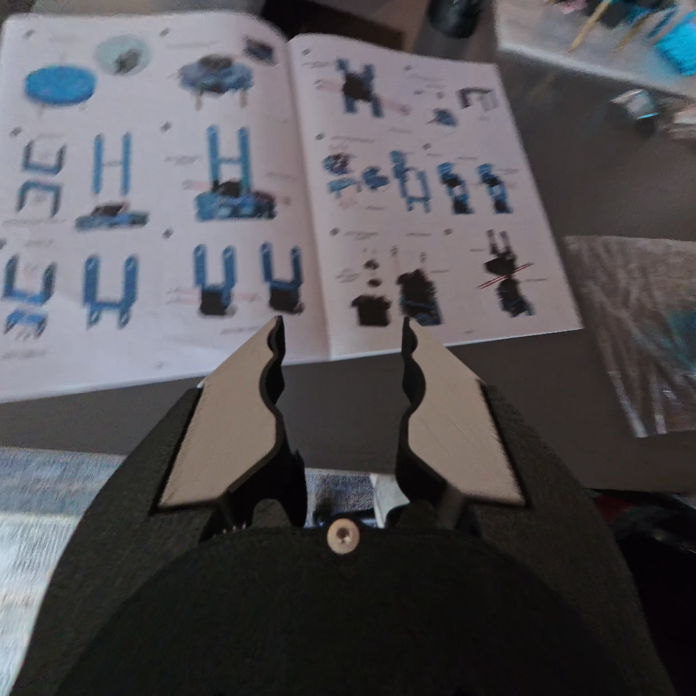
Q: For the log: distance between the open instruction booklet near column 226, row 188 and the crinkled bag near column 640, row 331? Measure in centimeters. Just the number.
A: 35.5
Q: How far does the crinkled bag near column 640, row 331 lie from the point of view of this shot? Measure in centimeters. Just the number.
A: 25.2
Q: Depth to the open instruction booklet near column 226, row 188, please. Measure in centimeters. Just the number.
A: 20.4
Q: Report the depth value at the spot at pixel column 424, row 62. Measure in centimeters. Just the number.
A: 28.4
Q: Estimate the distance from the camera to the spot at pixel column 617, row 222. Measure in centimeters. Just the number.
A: 27.9
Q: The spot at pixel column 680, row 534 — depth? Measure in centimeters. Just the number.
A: 25.9
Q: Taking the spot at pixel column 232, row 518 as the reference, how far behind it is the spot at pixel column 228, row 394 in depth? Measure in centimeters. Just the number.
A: 2.4
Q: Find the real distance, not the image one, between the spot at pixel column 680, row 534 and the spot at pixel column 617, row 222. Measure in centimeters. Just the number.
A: 28.9
